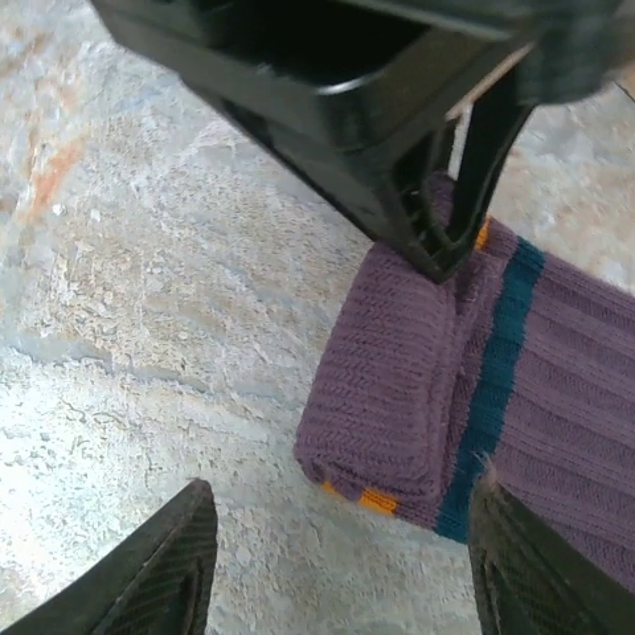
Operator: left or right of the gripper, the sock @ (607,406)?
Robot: right
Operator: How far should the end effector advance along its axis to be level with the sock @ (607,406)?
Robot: Close to 5.4 centimeters.
